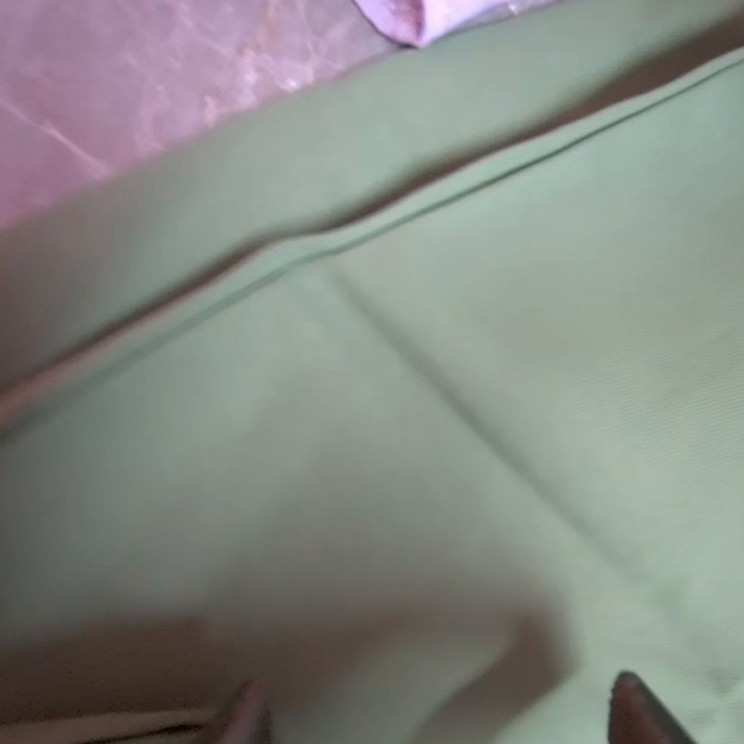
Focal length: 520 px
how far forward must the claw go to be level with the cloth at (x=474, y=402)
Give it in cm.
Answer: 4.3 cm
